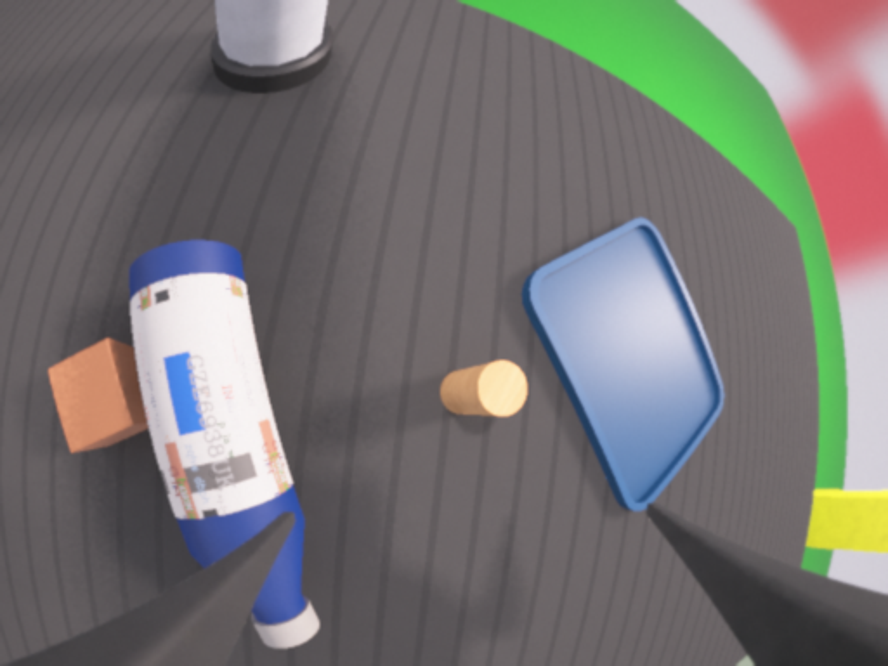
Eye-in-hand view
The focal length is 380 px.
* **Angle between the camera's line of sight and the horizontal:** 68 degrees
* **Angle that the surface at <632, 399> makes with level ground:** 0 degrees
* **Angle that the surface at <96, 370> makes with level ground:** 0 degrees
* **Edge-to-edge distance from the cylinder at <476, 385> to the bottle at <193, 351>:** 8.7 centimeters
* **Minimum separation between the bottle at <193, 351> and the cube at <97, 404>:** 0.6 centimeters
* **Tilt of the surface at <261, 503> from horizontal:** 36 degrees
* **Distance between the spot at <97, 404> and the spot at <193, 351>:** 6.0 centimeters
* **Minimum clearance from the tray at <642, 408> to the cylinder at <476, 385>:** 5.1 centimeters
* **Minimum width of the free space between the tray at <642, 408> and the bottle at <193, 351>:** 15.6 centimeters
